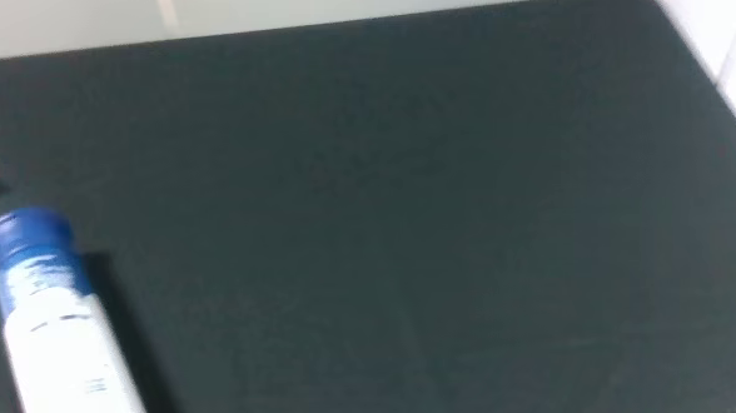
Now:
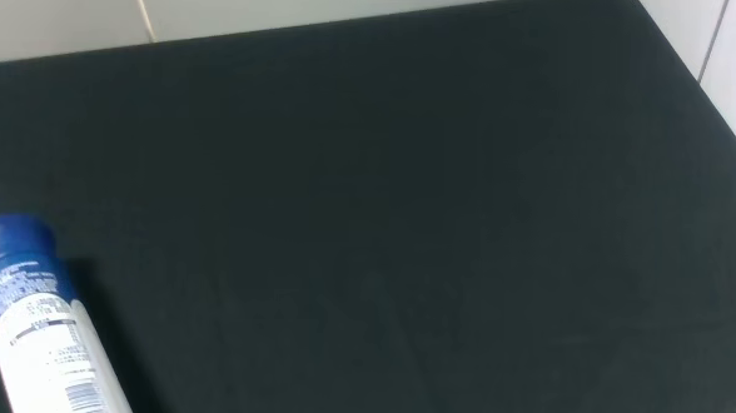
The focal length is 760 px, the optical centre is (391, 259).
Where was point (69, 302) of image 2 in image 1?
[84, 296]
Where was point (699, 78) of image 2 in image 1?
[717, 81]
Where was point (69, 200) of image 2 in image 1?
[85, 195]
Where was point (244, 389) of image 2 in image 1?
[255, 386]
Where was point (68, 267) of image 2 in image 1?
[84, 261]
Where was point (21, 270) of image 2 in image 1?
[37, 265]
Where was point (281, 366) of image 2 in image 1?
[291, 363]
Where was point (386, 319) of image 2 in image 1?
[397, 319]
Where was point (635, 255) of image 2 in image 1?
[649, 260]
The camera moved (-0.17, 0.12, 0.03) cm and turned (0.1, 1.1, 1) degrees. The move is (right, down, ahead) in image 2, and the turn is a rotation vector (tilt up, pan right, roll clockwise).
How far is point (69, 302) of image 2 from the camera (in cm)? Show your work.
Same point in image 1: (84, 296)
Lens distortion: small
Without the rotation = (84, 296) rotated by (-0.1, -1.1, -1) degrees = (68, 303)
Disparity in x = 68 − 69 = -1 px, too small to triangulate
Depth by eye ≈ 41.4 cm
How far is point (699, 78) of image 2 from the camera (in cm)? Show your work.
Same point in image 1: (717, 81)
Lens distortion: small
Without the rotation = (717, 81) rotated by (-0.1, -1.1, -1) degrees = (697, 78)
Disparity in x = 697 − 699 = -2 px, too small to triangulate
Depth by eye ≈ 60.3 cm
